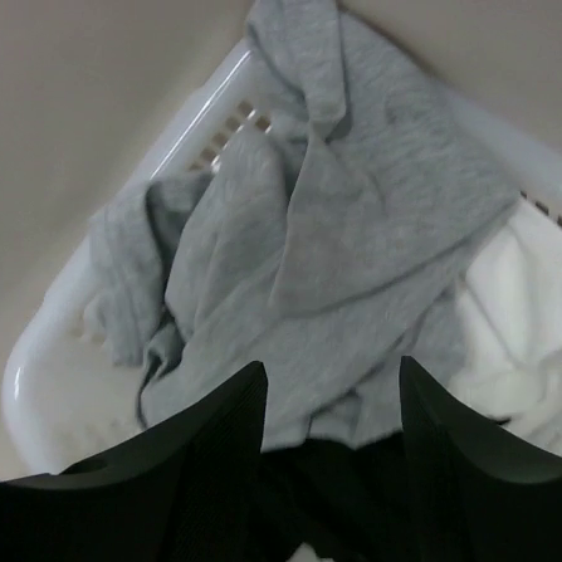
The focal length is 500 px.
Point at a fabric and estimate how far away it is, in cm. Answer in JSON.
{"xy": [311, 260], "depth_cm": 19.8}
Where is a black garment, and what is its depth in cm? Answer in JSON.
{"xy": [333, 497], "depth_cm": 23.7}
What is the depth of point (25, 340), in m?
0.265
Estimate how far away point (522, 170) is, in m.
0.193
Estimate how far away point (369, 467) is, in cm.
23.2
